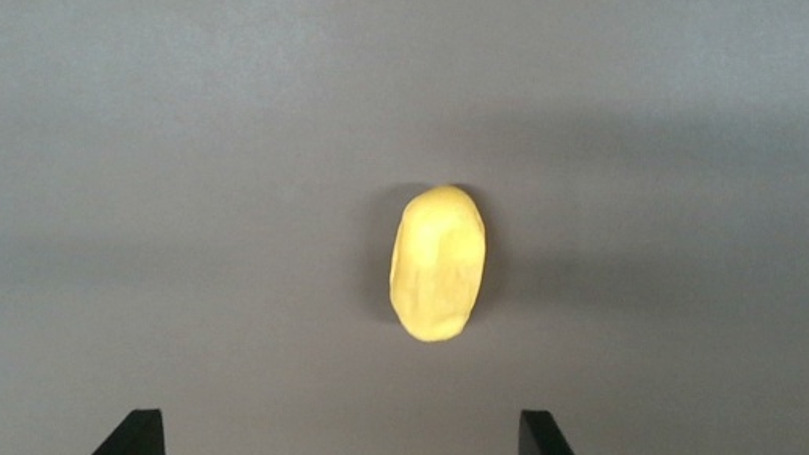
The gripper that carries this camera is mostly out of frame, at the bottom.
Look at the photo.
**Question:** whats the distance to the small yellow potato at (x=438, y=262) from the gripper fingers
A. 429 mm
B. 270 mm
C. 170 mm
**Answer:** C

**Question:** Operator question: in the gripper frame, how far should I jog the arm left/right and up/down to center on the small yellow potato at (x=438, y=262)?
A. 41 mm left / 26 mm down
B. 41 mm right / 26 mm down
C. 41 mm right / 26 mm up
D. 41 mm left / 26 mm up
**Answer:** C

